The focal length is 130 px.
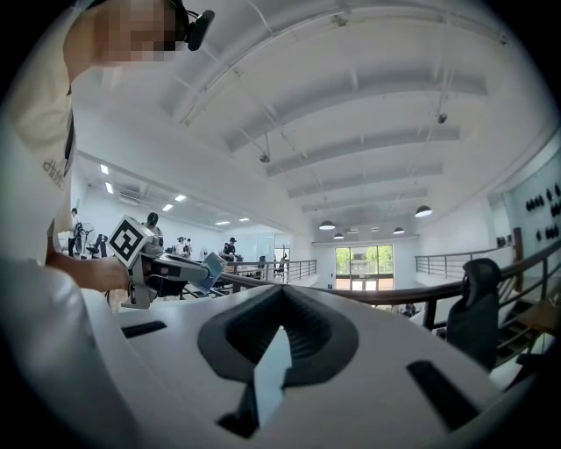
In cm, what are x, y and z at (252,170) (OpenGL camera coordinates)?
(-85.6, 150.0, -363.5)

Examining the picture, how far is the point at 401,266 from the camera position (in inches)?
186.95

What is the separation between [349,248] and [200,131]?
6.849 meters

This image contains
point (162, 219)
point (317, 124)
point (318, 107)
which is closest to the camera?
point (318, 107)

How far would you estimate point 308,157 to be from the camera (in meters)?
3.315

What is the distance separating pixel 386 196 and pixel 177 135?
663.8 cm

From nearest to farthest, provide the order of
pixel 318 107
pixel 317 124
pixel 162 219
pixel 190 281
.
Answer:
pixel 190 281 → pixel 318 107 → pixel 317 124 → pixel 162 219

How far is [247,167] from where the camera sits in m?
3.484

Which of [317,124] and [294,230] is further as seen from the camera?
[294,230]

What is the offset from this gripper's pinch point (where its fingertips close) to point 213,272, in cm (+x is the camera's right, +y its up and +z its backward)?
(-13.4, -4.9, -13.7)

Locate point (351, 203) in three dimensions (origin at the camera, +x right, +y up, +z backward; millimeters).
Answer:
(2840, 806, -5110)

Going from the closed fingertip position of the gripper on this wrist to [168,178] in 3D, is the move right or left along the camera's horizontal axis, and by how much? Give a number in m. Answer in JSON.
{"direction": "left", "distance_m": 1.969}

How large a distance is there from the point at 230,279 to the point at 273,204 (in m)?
3.505

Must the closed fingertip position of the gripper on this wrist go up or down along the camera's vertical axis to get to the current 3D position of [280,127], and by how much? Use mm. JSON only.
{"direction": "up", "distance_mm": 1797}

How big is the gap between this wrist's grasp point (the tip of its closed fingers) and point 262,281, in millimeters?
947

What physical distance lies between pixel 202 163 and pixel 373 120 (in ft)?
11.991

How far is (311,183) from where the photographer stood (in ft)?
14.963

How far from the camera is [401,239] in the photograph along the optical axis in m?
4.977

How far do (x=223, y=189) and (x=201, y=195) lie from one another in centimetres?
60.5

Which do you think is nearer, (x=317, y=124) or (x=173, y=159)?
(x=173, y=159)

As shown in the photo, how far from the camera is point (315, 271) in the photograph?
19.454 feet

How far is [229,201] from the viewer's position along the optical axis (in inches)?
117.15

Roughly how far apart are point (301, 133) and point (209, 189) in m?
2.327

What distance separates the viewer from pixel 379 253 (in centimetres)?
534.7

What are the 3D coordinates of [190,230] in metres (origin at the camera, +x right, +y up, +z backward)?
(-4.123, -0.349, -5.252)

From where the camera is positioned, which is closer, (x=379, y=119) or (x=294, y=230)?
(x=379, y=119)

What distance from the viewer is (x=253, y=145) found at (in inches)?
112.05
